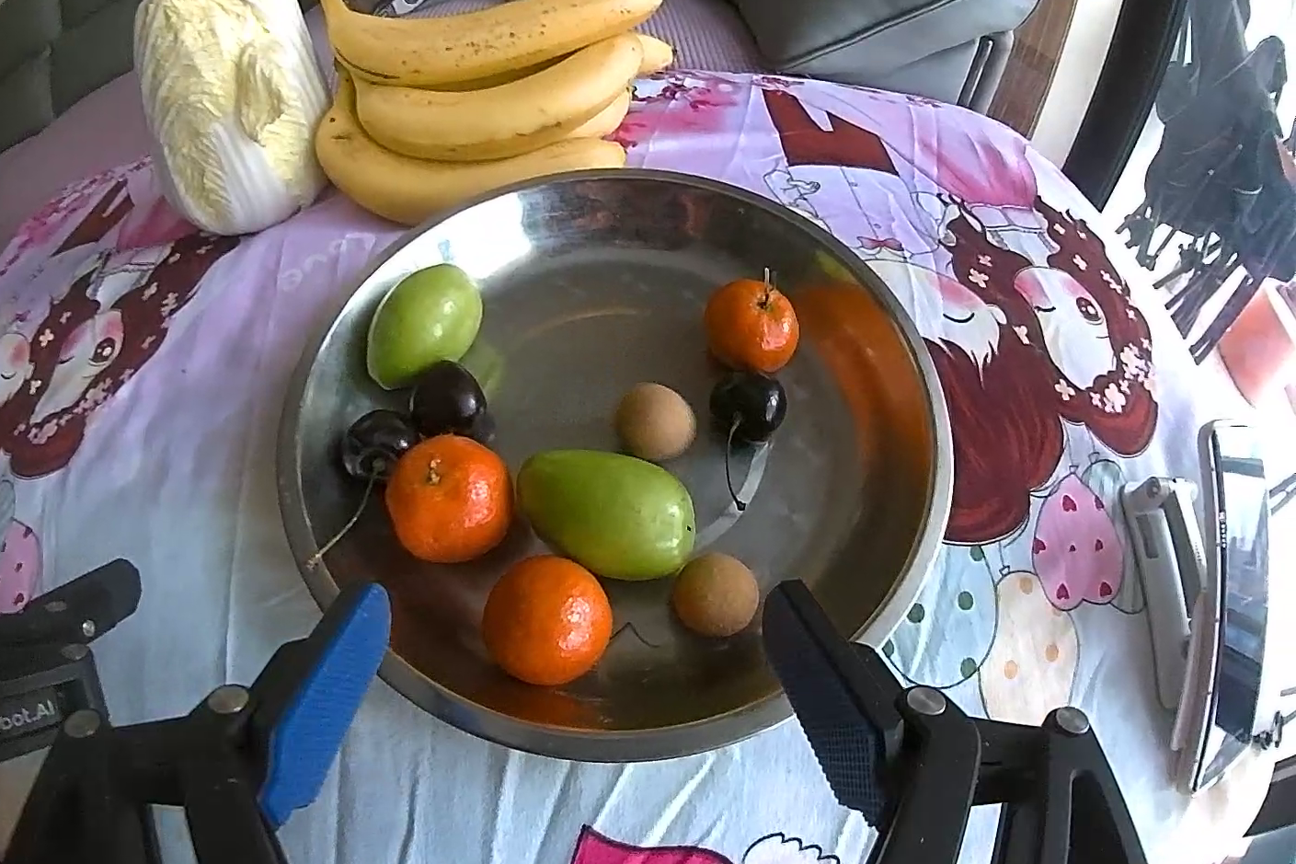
> Splitting the picture with one vertical line so the tangerine located at (751, 327) and the small round fruit located at (547, 617) land on different sides, which side gets the small round fruit located at (547, 617): left or right?
A: left B: right
A
> If you read the image row by row starting at the bottom edge, which of the small round fruit located at (547, 617) or the tangerine located at (751, 327) comes up first?
A: the tangerine B: the small round fruit
B
> If a caption for this image read 'the tangerine located at (751, 327) is on the left, the small round fruit located at (547, 617) is on the right', would the caption contain an error?
A: no B: yes
B
> Which is safer from a crop that removes the top part of the photo, the tangerine located at (751, 327) or the small round fruit located at (547, 617)?
A: the small round fruit B: the tangerine
A
